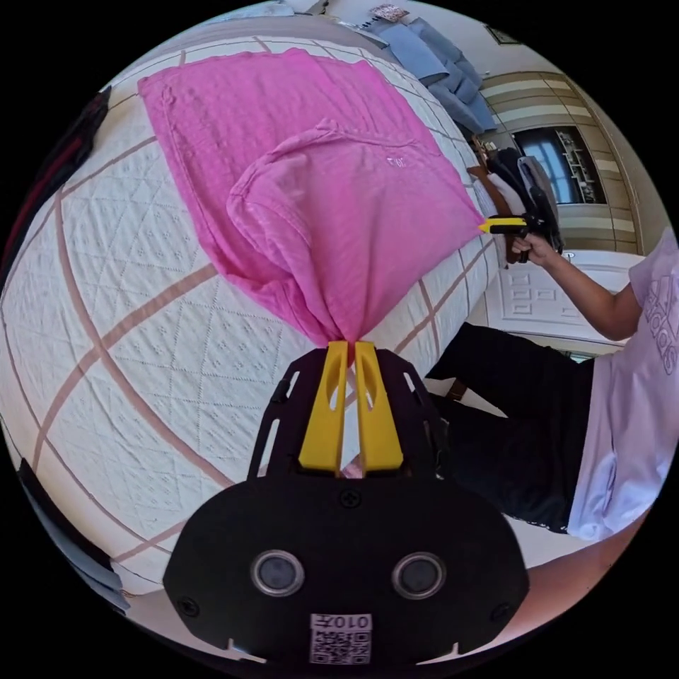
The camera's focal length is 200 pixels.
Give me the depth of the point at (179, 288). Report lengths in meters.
0.152 m.

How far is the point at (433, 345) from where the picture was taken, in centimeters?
39.8 cm.

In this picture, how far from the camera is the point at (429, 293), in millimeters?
361 mm.

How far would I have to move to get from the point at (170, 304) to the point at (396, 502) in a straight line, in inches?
9.1 in.

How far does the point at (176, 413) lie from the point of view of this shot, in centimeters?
15.7 cm.

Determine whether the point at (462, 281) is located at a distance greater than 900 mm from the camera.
No.

